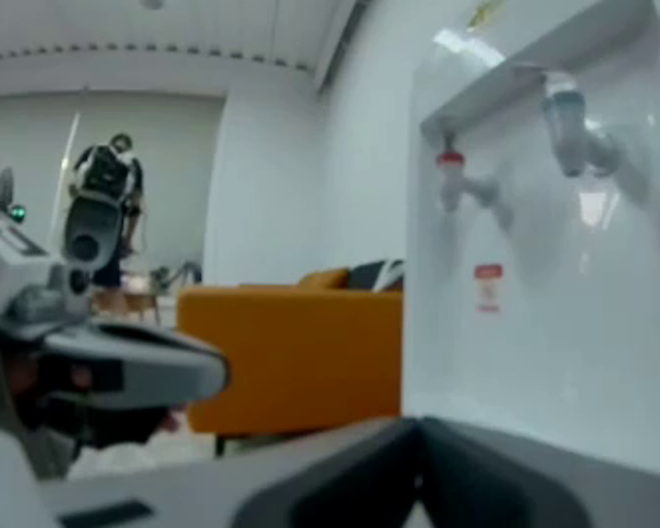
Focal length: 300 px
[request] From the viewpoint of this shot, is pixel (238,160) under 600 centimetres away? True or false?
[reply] True.
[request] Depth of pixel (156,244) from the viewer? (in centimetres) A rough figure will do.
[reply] 306 centimetres.
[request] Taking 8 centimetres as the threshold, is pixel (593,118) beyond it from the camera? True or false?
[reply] True.
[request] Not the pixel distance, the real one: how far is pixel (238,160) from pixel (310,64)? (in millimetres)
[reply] 1350 millimetres.
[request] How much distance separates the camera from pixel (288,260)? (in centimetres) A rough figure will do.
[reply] 302 centimetres.
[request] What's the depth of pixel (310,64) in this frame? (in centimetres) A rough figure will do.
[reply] 312 centimetres.
